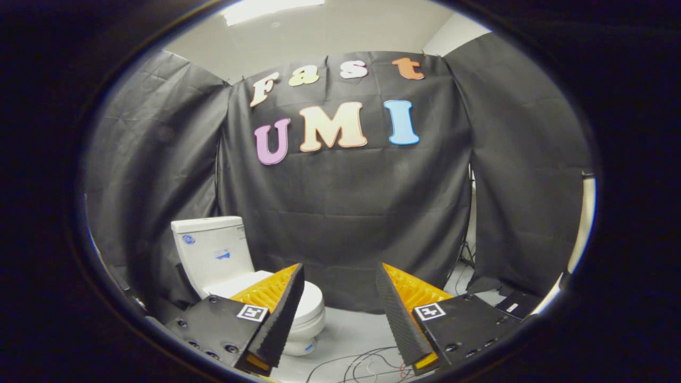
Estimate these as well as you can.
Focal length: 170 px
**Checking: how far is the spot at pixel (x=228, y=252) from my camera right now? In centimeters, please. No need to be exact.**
56 cm

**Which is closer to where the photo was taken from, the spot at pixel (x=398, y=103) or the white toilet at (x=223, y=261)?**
The white toilet at (x=223, y=261)

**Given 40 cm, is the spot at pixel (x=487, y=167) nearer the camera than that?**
No

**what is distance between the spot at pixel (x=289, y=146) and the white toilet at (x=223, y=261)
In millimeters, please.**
737 mm

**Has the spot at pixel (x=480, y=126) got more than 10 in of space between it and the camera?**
Yes

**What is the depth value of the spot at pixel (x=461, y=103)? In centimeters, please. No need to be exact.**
63 cm

